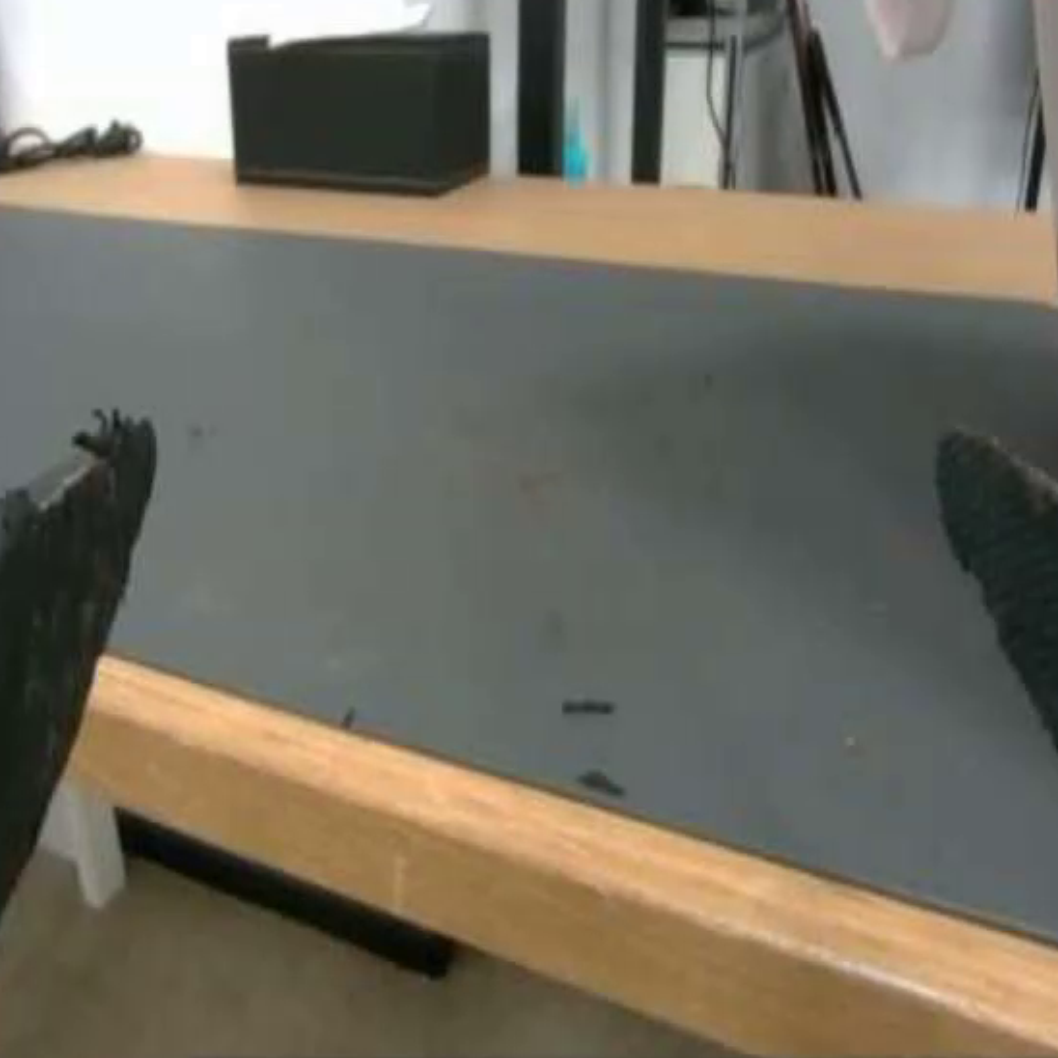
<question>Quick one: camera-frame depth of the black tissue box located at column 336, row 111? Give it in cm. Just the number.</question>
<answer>79</answer>
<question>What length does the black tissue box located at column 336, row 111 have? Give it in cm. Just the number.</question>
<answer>23</answer>
